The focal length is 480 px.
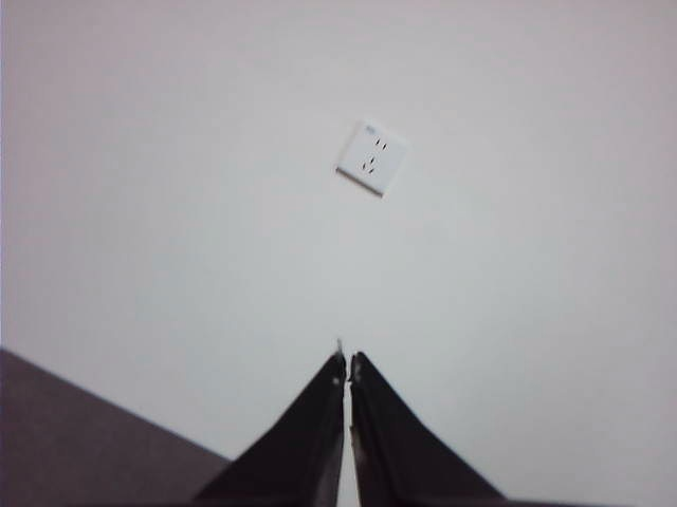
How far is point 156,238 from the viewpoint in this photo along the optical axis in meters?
0.745

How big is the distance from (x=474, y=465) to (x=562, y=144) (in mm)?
599

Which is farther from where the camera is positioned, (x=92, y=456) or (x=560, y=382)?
(x=560, y=382)

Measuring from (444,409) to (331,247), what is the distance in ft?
1.107

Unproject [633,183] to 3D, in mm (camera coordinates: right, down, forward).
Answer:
(532, -132, 915)

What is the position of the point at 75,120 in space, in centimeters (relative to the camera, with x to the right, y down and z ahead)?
(-42.2, -20.2, 73.9)

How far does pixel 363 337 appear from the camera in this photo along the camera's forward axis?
80.0 centimetres

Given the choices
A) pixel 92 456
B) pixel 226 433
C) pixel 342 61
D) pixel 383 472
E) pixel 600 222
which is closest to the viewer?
pixel 383 472

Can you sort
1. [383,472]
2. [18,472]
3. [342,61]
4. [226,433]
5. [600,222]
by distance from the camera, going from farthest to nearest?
[600,222] → [342,61] → [226,433] → [18,472] → [383,472]

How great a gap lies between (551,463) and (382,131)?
65.8 centimetres

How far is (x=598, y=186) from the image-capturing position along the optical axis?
2.965 ft

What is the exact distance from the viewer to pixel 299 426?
0.288 ft

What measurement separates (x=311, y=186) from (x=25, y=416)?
498mm

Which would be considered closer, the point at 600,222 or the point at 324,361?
the point at 324,361

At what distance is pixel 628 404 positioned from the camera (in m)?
0.886

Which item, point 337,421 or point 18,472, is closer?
point 337,421

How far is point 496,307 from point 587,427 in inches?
10.83

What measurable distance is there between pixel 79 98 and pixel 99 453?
0.519 m

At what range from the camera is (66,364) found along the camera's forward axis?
2.332 ft

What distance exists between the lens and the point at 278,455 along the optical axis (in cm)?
7.9

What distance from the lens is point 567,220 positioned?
889mm

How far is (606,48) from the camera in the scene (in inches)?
36.22

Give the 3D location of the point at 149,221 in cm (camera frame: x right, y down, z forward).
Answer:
(-31.3, -4.9, 74.6)
